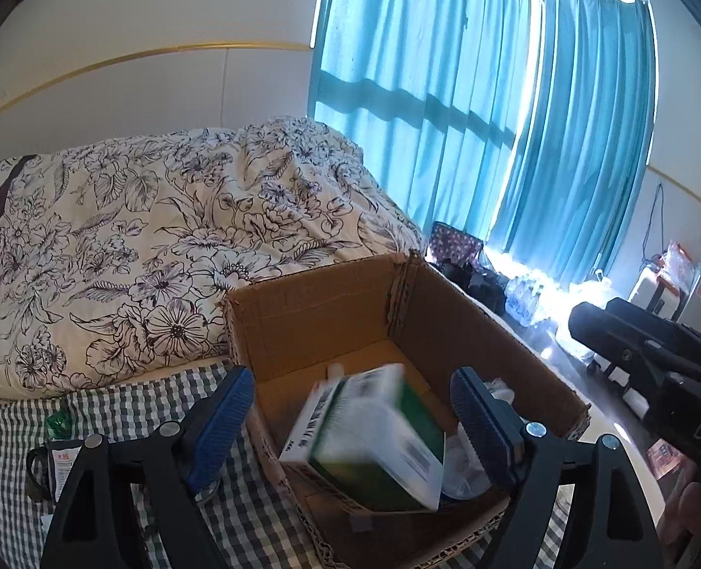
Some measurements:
**Question:** Which of the flowered duvet at x=148, y=251 and the open cardboard box at x=315, y=298 is at the front, depth-wise?
A) the flowered duvet
B) the open cardboard box
**Answer:** B)

**Question:** What is the Euclidean distance between the flowered duvet at x=148, y=251 and the open cardboard box at x=315, y=298?
A) 330 mm
B) 1351 mm
C) 528 mm
D) 845 mm
**Answer:** A)

**Question:** What's the depth to the spot at pixel x=310, y=140?
A) 440 mm
B) 626 mm
**Answer:** B)

**Question:** Please estimate how far the spot at pixel x=483, y=328 lies from the spot at pixel x=487, y=171.
A) 1844 mm
B) 3632 mm
C) 7154 mm
**Answer:** A)

**Question:** The checked cloth at x=248, y=532 — depth?
A) 193 mm
B) 271 mm
C) 379 mm
D) 138 mm
**Answer:** A)

**Question:** From the camera, how far is the spot at pixel x=219, y=236?
A) 467 mm
B) 285 mm
**Answer:** A)

**Question:** Find the distance between the spot at pixel x=483, y=328 and the camera.
A) 57 mm
B) 272 mm
C) 593 mm
D) 125 mm
**Answer:** B)

**Question:** what's the real distance the spot at pixel x=227, y=348 to the checked cloth at x=248, y=532
A) 247 mm
B) 81 mm
C) 142 mm
**Answer:** A)

